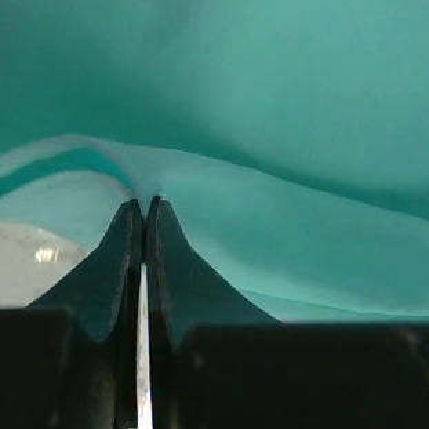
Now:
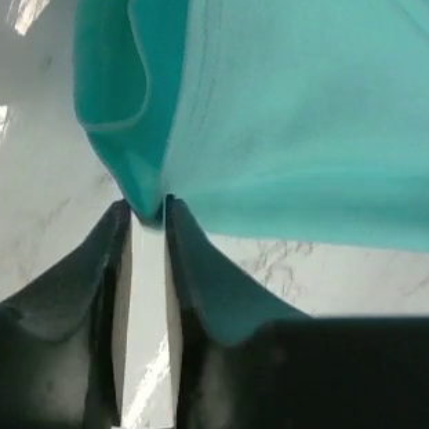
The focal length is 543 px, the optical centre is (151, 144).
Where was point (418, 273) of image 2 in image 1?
hidden
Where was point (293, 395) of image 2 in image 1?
on the gripper
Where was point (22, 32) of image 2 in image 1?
out of view
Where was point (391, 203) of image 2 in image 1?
hidden
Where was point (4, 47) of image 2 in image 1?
out of view
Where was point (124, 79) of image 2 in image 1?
out of view
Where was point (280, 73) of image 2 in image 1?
hidden
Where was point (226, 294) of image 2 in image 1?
on the gripper
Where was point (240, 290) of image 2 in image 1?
on the gripper
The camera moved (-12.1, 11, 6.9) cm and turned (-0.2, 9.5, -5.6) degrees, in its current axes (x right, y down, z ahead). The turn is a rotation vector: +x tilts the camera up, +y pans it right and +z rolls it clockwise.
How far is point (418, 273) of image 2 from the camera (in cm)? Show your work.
Same point in image 1: hidden, so can't triangulate
Depth ≈ 35.3 cm
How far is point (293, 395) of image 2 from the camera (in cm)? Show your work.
Same point in image 1: it moves with the camera, so can't triangulate
Depth ≈ 3.3 cm
